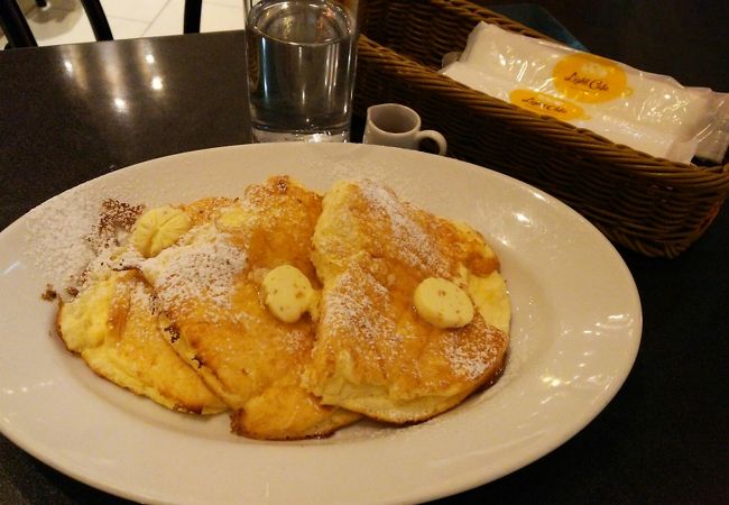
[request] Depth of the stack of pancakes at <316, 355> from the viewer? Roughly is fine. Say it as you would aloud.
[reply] three hundred eighty-nine millimetres
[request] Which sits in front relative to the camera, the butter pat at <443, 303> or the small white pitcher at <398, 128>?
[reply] the butter pat
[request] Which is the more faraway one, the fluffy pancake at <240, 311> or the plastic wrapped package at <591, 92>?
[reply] the plastic wrapped package
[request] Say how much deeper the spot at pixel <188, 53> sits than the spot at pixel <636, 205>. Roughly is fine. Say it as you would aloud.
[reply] one hundred fifty-eight millimetres
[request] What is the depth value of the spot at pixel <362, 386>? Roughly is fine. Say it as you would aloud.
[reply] three hundred eighty-nine millimetres
